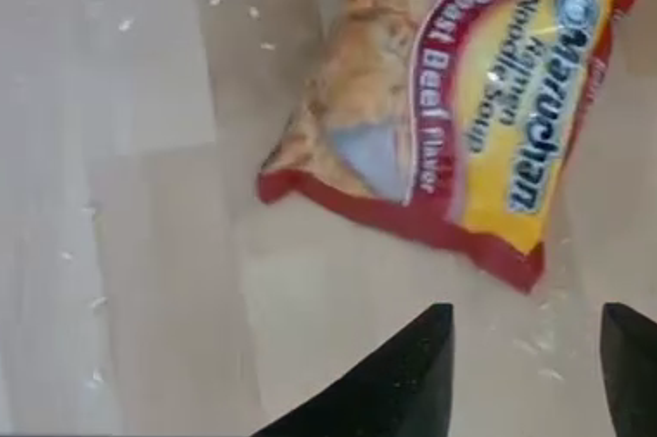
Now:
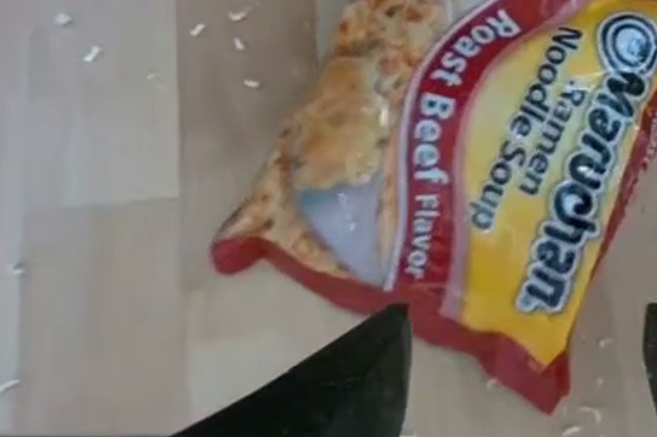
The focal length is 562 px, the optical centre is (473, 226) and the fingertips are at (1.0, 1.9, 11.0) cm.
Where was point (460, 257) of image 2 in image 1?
[460, 176]
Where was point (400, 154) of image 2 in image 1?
[410, 97]
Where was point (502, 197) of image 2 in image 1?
[488, 128]
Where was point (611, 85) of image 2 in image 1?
[562, 39]
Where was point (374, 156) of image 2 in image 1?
[388, 100]
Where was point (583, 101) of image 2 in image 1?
[543, 52]
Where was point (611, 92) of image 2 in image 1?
[563, 45]
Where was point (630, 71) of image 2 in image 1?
[576, 28]
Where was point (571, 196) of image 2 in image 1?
[538, 125]
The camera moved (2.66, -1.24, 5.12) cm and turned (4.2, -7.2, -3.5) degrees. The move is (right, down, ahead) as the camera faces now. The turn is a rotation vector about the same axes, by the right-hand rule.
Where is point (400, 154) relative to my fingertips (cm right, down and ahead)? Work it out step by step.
Match in image 1: (410, 97)
Lens distortion: small
With the camera's turn undone = (410, 97) rotated by (-4.2, 7.2, 3.5) degrees = (488, 139)
Shift in x = 488 - 400 = 88 px
Pixels from centre = 488 - 473 = 15 px
Depth = (focal length * move right - pixels from centre * move ahead) / shift = (562 * 2.66 - 15 * 5.12) / 88 = (1494.92 - 76.8) / 88 = 1418.12 / 88 = 16.1 cm
Right of the camera = (x - centre x) * depth / focal length = (400 - 473) * 16.1 / 562 = -2.1 cm
Down from the camera = (y - centre y) * depth / focal length = (154 - 226) * 16.1 / 562 = -2.1 cm
Offset = (right, down, depth) - fingertips = (-2.1, -2.1, 16.1) - (1.0, 1.9, 11.0) = (-3.1, -4.0, 5.1) cm
Would the fingertips close on that exact spot? no
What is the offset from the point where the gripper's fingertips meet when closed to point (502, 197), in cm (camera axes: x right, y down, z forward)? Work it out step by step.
Match in image 1: (488, 128)
Lens distortion: small
With the camera's turn undone = (488, 128) rotated by (-4.2, 7.2, 3.5) degrees = (564, 172)
Shift in x = 564 - 502 = 62 px
Pixels from centre = 564 - 473 = 91 px
Depth = (focal length * move right - pixels from centre * move ahead) / shift = (562 * 2.66 - 91 * 5.12) / 62 = (1494.92 - 465.92) / 62 = 1029 / 62 = 16.6 cm
Right of the camera = (x - centre x) * depth / focal length = (502 - 473) * 16.6 / 562 = 0.9 cm
Down from the camera = (y - centre y) * depth / focal length = (197 - 226) * 16.6 / 562 = -0.9 cm
Offset = (right, down, depth) - fingertips = (0.9, -0.9, 16.6) - (1.0, 1.9, 11.0) = (-0.1, -2.8, 5.6) cm
Would the fingertips close on that exact spot? no
